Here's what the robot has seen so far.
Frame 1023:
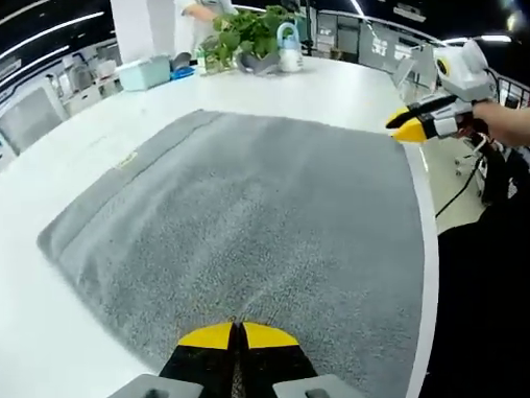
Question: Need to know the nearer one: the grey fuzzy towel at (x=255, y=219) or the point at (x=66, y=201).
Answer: the grey fuzzy towel at (x=255, y=219)

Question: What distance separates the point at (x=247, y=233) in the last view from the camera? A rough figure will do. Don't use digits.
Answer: sixteen centimetres

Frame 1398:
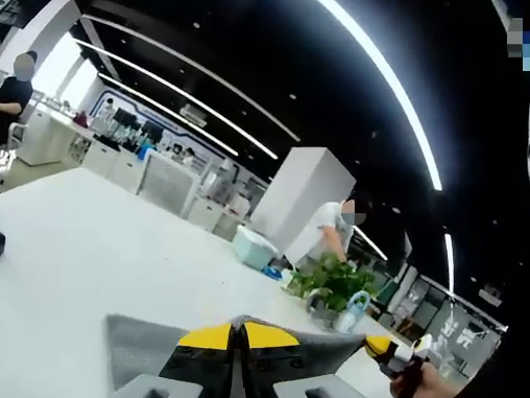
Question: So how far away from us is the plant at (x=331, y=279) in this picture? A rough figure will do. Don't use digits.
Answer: eighty-eight centimetres

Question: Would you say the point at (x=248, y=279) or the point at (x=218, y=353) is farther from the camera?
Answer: the point at (x=248, y=279)

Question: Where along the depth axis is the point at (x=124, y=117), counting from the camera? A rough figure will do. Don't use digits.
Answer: four hundred sixty-two centimetres

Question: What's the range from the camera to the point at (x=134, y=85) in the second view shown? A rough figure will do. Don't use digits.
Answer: four hundred ninety-four centimetres

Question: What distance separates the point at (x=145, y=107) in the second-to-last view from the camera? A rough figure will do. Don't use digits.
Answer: forty-eight centimetres

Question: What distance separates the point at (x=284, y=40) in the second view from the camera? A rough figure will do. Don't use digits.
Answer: two hundred fifteen centimetres

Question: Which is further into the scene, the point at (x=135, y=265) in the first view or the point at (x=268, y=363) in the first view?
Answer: the point at (x=135, y=265) in the first view

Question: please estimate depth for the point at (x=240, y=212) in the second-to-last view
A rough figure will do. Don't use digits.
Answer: eighteen centimetres

